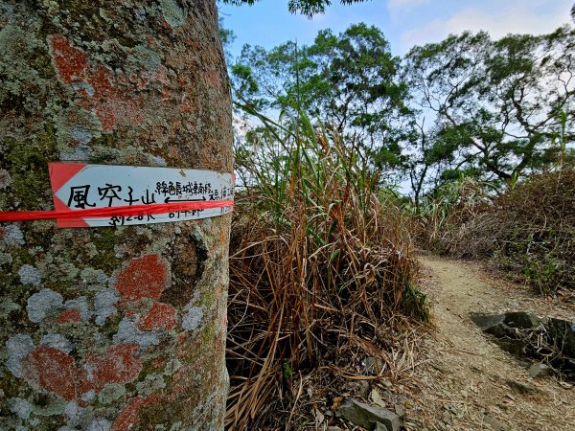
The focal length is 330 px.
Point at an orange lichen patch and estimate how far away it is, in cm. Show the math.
Pixel: (95, 85)
Endpoints: (48, 40), (138, 124)
Size in the image = sqrt((138 - 48)**2 + (124 - 40)**2) = 123 px
Actual size ~ 15.9 cm
Distance = focal length * actual size / size in the image = 330 * 15.9 / 123 = 42.7 cm
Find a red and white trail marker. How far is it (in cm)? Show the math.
Pixel: (135, 192)
Endpoints: (53, 192), (233, 193)
Size in the image = sqrt((233 - 53)**2 + (193 - 192)**2) = 180 px
Actual size ~ 24.1 cm
Distance = focal length * actual size / size in the image = 330 * 24.1 / 180 = 44.2 cm
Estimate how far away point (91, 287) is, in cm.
43.4
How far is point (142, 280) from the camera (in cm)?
45.9
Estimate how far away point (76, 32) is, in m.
0.419
